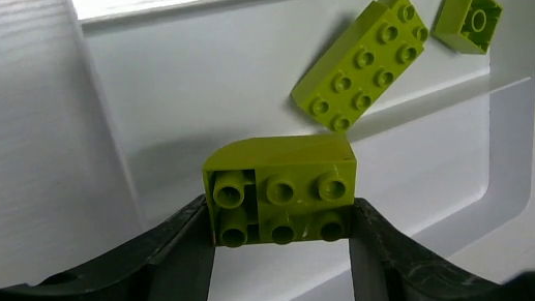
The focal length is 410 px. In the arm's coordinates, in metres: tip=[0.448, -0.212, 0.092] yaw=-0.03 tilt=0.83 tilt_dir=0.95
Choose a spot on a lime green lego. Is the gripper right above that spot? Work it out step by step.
Lime green lego: at (280, 179)
Where the gripper would land: (282, 205)
Error right in the picture ≈ -0.010 m
Error up in the picture ≈ 0.016 m
Picture right, in the arm's axes = (cos(yaw), sin(yaw)) = (cos(-0.03), sin(-0.03)) = (1.000, -0.030)
Picture up, in the arm's axes = (-sin(yaw), cos(yaw)) = (0.030, 1.000)
Move = error right × picture right + error up × picture up = -0.010 × (1.000, -0.030) + 0.016 × (0.030, 1.000) = (-0.010, 0.016) m
Goal = tip + move = (0.448, -0.212) + (-0.010, 0.016) = (0.438, -0.196) m
Length of the move = √((-0.010)² + 0.016²) = 0.019 m
Lined up (within 0.02 m)? 0.019 < 0.02, so yes
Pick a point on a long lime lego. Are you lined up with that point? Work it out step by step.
Long lime lego: at (362, 63)
Where the gripper would land: (282, 205)
Error right in the picture ≈ 0.066 m
Error up in the picture ≈ 0.051 m
Picture right, in the arm's axes = (cos(yaw), sin(yaw)) = (cos(-0.03), sin(-0.03)) = (1.000, -0.030)
Picture up, in the arm's axes = (-sin(yaw), cos(yaw)) = (0.030, 1.000)
Move = error right × picture right + error up × picture up = 0.066 × (1.000, -0.030) + 0.051 × (0.030, 1.000) = (0.068, 0.049) m
Goal = tip + move = (0.448, -0.212) + (0.068, 0.049) = (0.516, -0.163) m
Length of the move = √(0.068² + 0.049²) = 0.084 m
Lined up (within 0.02 m)? 0.084 ≥ 0.02, so no
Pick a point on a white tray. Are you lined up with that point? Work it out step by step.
White tray: at (512, 115)
Where the gripper would land: (282, 205)
Error right in the picture ≈ 0.219 m
Error up in the picture ≈ 0.015 m
Picture right, in the arm's axes = (cos(yaw), sin(yaw)) = (cos(-0.03), sin(-0.03)) = (1.000, -0.030)
Picture up, in the arm's axes = (-sin(yaw), cos(yaw)) = (0.030, 1.000)
Move = error right × picture right + error up × picture up = 0.219 × (1.000, -0.030) + 0.015 × (0.030, 1.000) = (0.219, 0.008) m
Goal = tip + move = (0.448, -0.212) + (0.219, 0.008) = (0.667, -0.204) m
Length of the move = √(0.219² + 0.008²) = 0.219 m
Lined up (within 0.02 m)? 0.219 ≥ 0.02, so no
